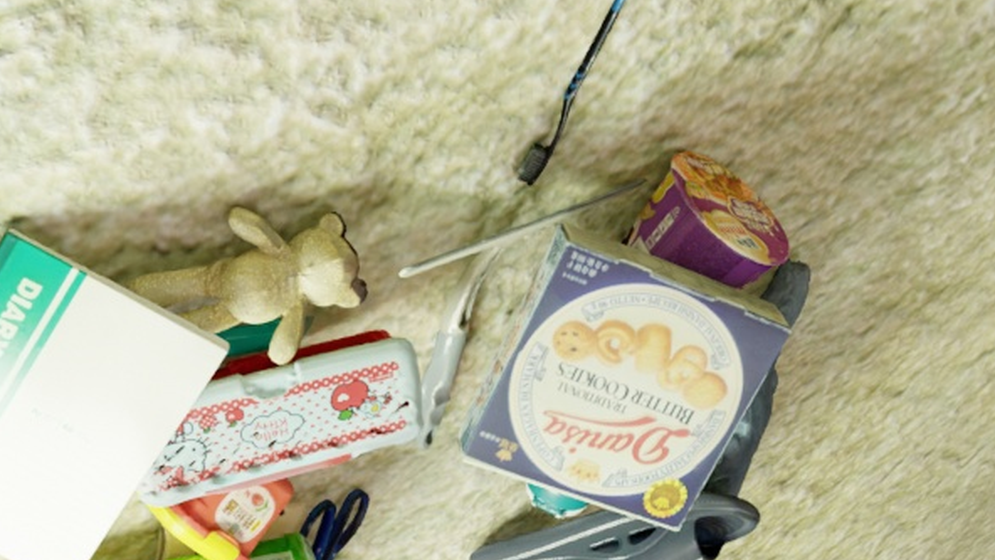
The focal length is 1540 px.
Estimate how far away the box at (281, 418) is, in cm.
102.7
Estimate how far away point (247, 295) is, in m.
0.965
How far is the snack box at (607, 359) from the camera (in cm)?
110.4
